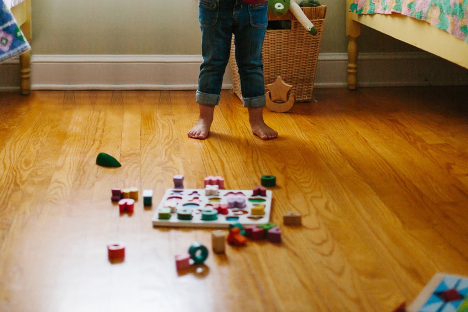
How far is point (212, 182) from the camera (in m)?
3.536
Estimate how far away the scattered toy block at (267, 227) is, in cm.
324.6
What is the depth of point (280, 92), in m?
4.446
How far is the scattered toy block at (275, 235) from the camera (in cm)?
320.5
